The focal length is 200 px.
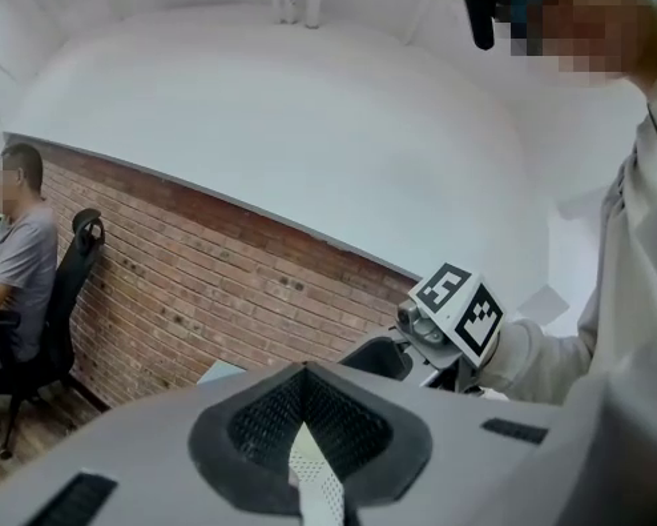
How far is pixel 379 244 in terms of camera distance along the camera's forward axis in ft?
2.636

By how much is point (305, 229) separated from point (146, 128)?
972 millimetres

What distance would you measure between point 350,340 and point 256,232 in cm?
64.9

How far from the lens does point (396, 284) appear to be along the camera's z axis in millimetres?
950

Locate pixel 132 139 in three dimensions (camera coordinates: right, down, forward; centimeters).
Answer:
(-95.5, -63.8, 62.7)

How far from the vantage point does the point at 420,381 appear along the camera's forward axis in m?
0.174

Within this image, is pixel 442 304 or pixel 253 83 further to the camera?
pixel 253 83

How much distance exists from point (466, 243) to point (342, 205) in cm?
63.3

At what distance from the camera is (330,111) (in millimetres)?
826

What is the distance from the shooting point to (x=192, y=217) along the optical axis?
0.797 metres

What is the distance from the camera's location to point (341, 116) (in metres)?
0.832

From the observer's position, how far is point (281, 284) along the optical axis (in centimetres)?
85.0

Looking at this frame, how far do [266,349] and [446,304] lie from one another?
0.811 metres

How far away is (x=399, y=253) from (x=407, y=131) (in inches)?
25.10

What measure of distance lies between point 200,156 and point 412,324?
3.127 feet

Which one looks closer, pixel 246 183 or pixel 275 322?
pixel 246 183

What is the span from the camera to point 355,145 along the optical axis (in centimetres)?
82.8

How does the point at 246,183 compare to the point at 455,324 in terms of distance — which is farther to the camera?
the point at 246,183

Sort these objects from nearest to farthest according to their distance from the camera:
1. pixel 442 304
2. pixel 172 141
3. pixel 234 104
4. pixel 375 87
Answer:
pixel 442 304 < pixel 172 141 < pixel 234 104 < pixel 375 87

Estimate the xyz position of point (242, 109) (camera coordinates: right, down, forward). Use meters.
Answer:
(-0.377, -0.719, 0.747)

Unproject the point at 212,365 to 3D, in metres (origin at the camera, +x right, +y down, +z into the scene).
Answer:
(-0.516, 0.469, 0.754)

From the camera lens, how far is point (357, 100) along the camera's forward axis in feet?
2.826

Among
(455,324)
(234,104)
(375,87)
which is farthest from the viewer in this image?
(375,87)
